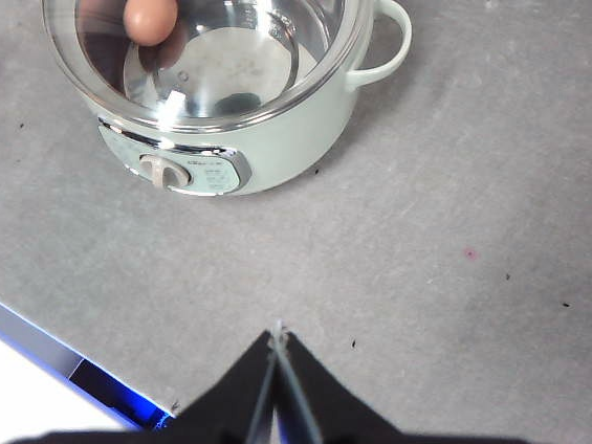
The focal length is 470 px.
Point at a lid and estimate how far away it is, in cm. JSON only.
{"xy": [237, 62], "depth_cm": 44.7}
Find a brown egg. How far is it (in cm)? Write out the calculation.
Location: (149, 18)
Edge pixels: (124, 23), (174, 23)
Size in pixels = 174 - 124 = 50 px
True size: about 4.2 cm
Depth = focal length * true size / size in pixels = 470 * 4.2 / 50 = 39.5 cm
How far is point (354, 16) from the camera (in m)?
0.340
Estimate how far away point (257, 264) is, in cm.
43.1
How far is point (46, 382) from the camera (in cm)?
41.8
